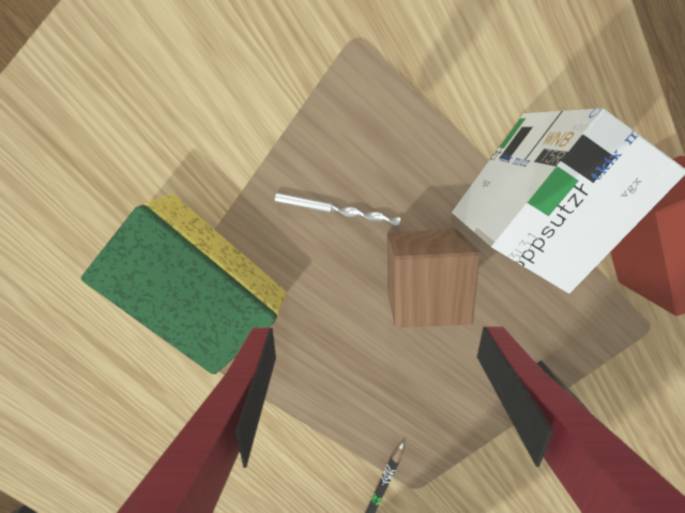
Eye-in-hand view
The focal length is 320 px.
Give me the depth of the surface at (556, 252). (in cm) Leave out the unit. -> 14.2
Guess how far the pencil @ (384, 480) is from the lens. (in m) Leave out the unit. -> 0.282
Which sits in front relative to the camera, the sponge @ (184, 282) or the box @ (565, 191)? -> box
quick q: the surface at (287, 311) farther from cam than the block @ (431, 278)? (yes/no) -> yes
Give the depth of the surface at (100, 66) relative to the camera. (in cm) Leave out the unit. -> 17.5
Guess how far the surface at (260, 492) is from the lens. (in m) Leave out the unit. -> 0.308
